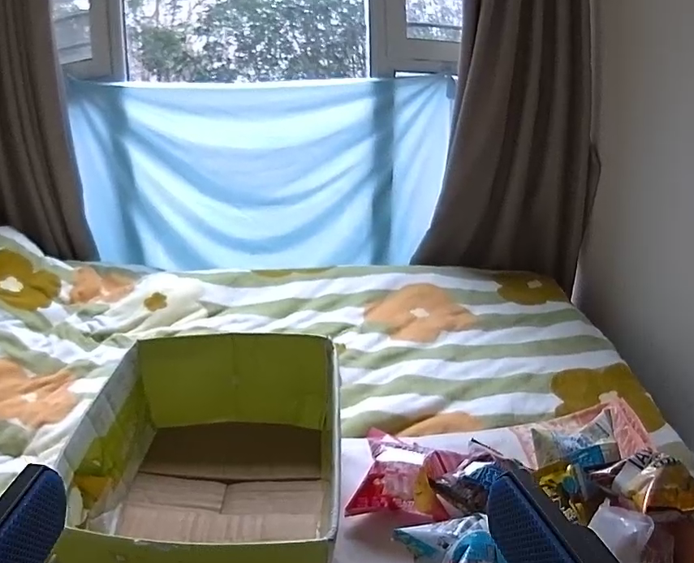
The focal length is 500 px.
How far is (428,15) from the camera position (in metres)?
1.538

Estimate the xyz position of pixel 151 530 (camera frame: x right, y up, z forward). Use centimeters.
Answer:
(-20.0, -26.0, 44.6)

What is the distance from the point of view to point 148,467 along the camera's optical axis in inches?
21.02

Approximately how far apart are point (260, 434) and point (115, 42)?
58.83 inches

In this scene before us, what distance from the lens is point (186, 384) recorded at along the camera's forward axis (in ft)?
1.961

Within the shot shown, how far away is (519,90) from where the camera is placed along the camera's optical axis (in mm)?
1430

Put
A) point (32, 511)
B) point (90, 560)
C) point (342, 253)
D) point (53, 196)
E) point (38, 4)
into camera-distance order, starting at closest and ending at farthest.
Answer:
point (32, 511), point (90, 560), point (38, 4), point (53, 196), point (342, 253)

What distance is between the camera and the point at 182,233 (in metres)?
1.729

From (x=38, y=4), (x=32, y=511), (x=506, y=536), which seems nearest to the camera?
(x=32, y=511)

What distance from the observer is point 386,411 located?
0.917 meters

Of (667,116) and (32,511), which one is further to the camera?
(667,116)

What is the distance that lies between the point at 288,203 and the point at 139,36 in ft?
2.633

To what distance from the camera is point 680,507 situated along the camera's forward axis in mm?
391

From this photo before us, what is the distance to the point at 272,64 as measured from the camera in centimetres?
157.4

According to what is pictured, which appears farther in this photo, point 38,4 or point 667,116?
point 38,4

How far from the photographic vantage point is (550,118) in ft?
4.787

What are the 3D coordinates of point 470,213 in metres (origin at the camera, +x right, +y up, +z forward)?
(0.405, 0.224, 1.595)

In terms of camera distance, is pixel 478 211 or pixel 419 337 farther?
pixel 478 211

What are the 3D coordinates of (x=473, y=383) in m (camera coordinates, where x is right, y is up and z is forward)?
(0.275, -0.211, 1.034)

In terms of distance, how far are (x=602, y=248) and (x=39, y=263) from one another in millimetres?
1739

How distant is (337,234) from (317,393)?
1221 millimetres

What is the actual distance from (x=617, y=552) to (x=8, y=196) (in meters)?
1.819

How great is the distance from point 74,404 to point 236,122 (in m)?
1.078
